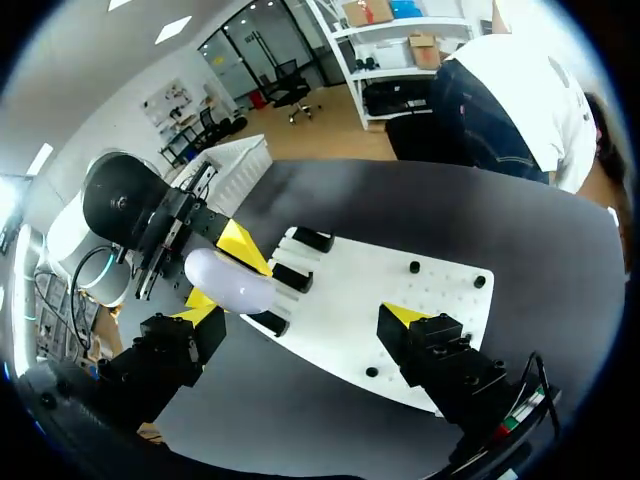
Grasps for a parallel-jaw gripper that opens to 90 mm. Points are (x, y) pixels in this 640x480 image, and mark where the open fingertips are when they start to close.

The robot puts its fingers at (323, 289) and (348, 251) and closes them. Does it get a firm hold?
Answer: No

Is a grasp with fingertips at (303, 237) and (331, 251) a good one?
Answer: No

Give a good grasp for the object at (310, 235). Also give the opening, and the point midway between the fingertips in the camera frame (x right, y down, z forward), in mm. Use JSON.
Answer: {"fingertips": [[308, 256], [323, 231]], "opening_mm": 42, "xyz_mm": [11, 14, 289]}

